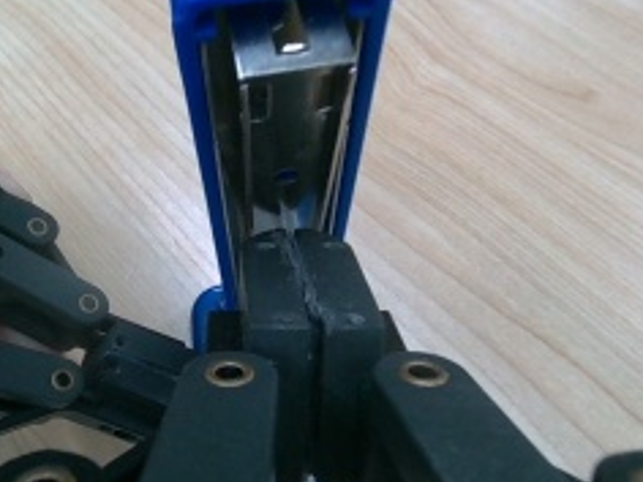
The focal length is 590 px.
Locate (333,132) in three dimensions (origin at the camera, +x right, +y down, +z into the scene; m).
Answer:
(0.001, -0.015, 0.082)

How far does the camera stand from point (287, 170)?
0.088 metres

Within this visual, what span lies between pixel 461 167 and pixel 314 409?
16.2 cm

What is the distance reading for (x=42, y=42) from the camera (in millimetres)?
249

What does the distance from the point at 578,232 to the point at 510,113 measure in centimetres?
5.6

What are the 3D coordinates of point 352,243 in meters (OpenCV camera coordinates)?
(0.010, 0.001, 0.206)

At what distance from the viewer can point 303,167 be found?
88mm

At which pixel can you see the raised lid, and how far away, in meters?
(281, 88), 0.072 meters

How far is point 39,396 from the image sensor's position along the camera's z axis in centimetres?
11.5

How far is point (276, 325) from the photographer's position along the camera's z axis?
78 mm

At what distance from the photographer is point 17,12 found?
0.258 meters

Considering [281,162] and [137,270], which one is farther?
[137,270]

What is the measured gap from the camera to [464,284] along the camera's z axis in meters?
0.201

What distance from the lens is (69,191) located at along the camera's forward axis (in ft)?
0.686

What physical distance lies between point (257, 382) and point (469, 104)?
20.0 centimetres

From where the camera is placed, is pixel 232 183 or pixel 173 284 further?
pixel 173 284

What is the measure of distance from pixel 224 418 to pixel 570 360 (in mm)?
156

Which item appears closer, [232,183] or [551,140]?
[232,183]
